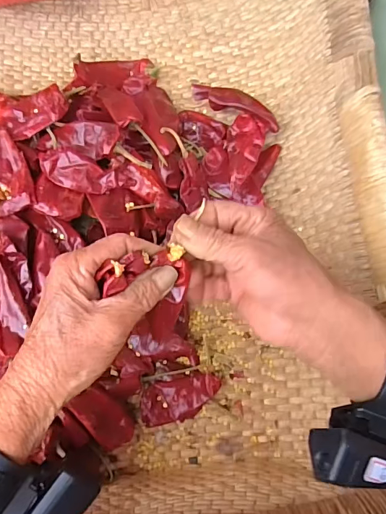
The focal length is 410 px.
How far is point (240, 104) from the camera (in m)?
0.42
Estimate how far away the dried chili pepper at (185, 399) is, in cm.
37.7
